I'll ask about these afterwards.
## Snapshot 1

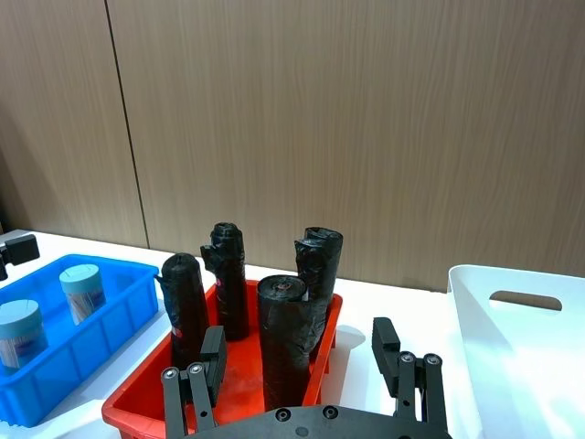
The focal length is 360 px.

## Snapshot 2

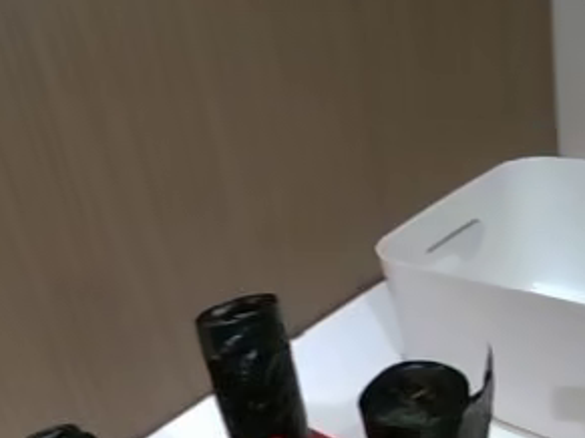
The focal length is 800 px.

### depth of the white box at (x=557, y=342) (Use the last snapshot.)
46.3 centimeters

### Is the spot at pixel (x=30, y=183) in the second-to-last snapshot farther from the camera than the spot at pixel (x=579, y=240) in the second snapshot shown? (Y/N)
Y

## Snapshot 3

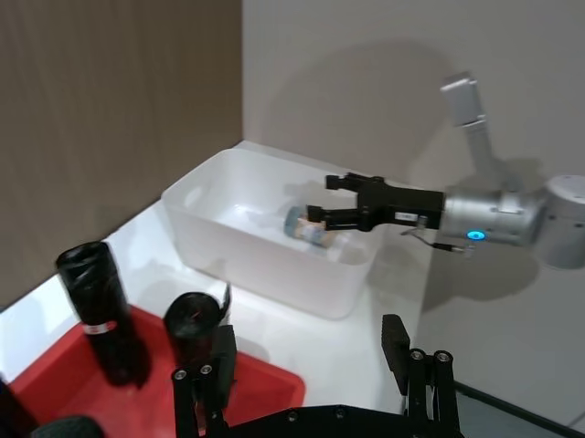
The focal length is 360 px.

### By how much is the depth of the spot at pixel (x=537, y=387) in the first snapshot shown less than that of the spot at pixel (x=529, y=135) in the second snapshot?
47.8 centimeters

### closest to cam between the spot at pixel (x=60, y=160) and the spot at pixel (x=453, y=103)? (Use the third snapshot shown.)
The spot at pixel (x=453, y=103)

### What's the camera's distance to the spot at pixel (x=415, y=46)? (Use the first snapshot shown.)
48.4 centimeters

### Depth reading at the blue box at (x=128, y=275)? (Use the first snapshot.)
55.9 centimeters

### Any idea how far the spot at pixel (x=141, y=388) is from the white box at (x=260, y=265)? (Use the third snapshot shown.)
19.2 centimeters

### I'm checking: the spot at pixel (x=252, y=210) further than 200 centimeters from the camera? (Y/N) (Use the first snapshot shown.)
N

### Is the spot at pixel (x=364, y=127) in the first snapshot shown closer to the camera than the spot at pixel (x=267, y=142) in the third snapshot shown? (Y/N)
Y

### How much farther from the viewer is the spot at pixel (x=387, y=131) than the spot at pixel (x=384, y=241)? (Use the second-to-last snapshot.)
17.2 centimeters

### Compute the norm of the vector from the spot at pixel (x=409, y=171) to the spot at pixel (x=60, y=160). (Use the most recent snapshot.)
62.6 centimeters

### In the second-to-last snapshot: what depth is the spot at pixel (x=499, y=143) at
85.5 centimeters

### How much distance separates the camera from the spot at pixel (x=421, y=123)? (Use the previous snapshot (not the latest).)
76.9 centimeters

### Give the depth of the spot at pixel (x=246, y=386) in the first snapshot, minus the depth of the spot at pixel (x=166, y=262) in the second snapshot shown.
-18.3 centimeters

